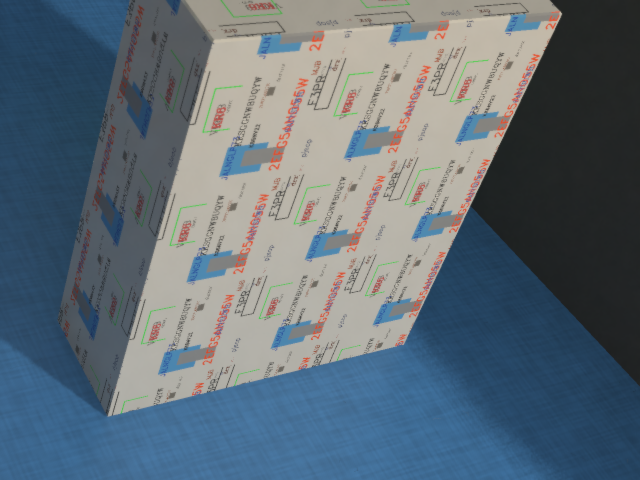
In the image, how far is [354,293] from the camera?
0.61 m

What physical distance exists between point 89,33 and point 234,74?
1.125 feet

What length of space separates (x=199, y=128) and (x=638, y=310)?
30.4 centimetres

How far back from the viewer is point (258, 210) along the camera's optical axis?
53.5 cm

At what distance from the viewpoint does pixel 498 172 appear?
2.461 feet

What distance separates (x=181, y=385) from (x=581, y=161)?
0.25 m

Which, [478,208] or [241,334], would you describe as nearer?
[241,334]

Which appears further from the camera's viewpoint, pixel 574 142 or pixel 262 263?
pixel 574 142

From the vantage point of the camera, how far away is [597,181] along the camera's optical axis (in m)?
0.69

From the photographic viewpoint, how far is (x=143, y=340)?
55.8cm

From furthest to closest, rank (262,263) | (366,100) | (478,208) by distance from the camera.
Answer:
1. (478,208)
2. (262,263)
3. (366,100)

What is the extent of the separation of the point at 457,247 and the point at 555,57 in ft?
0.39

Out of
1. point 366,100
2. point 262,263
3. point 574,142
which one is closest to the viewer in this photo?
point 366,100

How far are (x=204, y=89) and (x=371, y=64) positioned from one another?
0.07m

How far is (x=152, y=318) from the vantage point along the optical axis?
55.0 centimetres

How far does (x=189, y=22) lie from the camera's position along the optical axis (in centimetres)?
46.7

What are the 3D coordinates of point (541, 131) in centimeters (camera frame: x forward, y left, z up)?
(71.7, -11.9, 5.8)

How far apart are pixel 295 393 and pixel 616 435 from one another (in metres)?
0.17

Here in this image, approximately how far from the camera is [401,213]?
1.927ft

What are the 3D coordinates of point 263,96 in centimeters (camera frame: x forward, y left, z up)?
(48.8, 2.1, 5.3)

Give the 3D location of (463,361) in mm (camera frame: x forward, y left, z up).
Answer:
(677, -73, -62)

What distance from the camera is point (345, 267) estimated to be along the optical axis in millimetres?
596

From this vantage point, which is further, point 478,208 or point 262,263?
point 478,208
